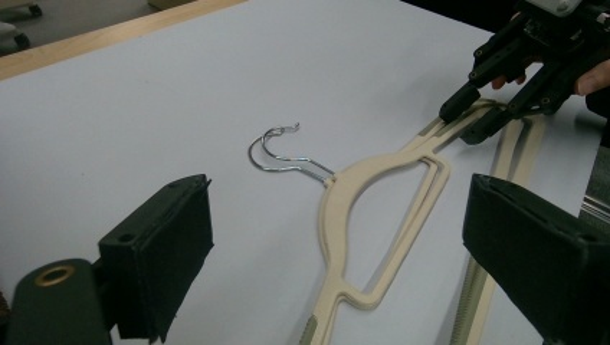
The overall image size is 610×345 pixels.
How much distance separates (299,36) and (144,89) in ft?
0.701

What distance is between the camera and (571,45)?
23.9 cm

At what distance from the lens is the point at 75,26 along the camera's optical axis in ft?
5.233

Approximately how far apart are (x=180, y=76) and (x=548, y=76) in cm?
34.7

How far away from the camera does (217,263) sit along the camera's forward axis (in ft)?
0.673

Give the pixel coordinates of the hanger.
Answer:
[374, 178]

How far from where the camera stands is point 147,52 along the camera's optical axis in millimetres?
372

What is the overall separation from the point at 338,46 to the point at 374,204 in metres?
0.256

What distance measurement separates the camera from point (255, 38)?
414mm

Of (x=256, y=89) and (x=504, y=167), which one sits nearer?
(x=504, y=167)

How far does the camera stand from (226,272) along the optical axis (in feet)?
0.662

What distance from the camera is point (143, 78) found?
0.336 m

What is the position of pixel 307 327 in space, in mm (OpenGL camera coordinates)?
(1, -91, -183)

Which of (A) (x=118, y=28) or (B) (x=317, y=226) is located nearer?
(B) (x=317, y=226)

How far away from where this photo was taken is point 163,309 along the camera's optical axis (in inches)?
2.74

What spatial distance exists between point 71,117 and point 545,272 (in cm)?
35.8

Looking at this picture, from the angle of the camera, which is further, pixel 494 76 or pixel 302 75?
pixel 302 75

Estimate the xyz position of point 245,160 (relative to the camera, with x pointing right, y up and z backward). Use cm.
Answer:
(-5.2, 1.1, -26.8)
